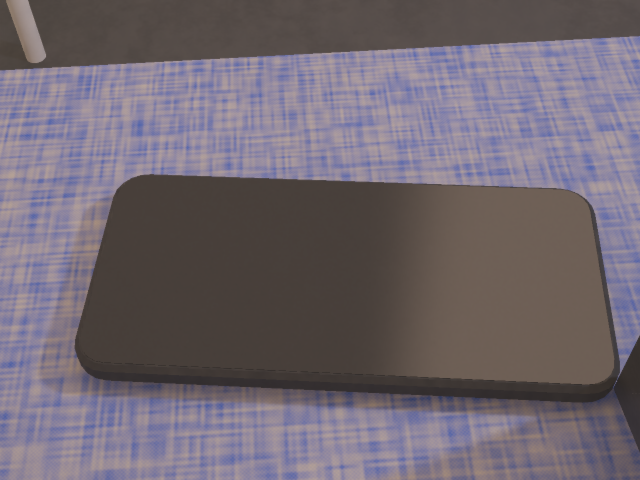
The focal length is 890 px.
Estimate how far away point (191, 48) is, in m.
1.310
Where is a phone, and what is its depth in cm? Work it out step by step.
Position in the image: (351, 289)
Opposite edges: (93, 273), (608, 297)
Size in the image = √((608 - 93)² + (297 - 273)²) = 516 px
Physical size ≈ 15.2 cm
Distance from the camera = focal length · physical size / size in the image = 890 · 15.2 / 516 = 26.2 cm
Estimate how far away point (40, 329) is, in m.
0.265
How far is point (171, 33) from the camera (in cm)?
133.2
